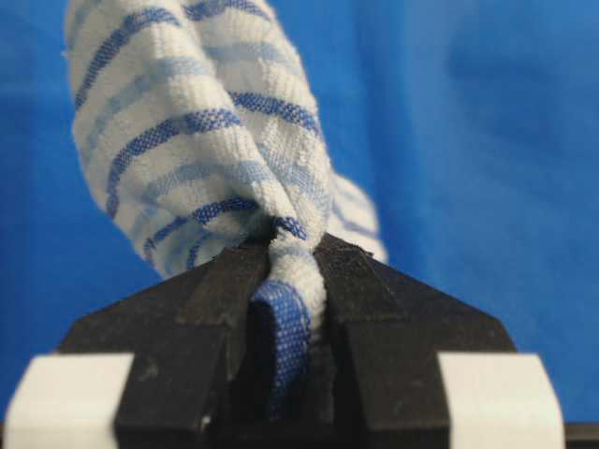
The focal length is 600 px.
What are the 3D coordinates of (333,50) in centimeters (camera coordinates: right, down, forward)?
(2.8, -10.8, 37.6)

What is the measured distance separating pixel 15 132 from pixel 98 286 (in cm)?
27.6

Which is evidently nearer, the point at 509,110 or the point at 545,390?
the point at 545,390

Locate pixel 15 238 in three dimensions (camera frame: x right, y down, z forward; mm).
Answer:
(-154, 10, 334)

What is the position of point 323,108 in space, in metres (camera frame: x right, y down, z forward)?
(0.021, -0.068, 0.367)

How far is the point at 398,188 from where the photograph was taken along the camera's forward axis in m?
0.36

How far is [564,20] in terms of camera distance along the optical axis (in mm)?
389

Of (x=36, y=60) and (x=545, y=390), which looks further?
(x=36, y=60)

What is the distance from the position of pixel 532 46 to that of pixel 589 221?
0.12m

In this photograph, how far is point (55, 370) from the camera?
96 mm

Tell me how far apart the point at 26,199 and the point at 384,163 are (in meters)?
0.21

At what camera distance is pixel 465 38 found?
382mm

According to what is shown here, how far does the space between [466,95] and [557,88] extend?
0.06 metres

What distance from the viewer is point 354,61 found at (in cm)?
37.5

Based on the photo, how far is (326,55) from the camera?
375 millimetres

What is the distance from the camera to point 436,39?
1.250ft

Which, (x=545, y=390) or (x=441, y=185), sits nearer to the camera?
(x=545, y=390)

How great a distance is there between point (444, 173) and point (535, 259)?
0.243 feet

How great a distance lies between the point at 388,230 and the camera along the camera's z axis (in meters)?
0.35

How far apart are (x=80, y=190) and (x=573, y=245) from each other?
292mm

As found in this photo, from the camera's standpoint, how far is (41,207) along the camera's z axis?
0.34 m
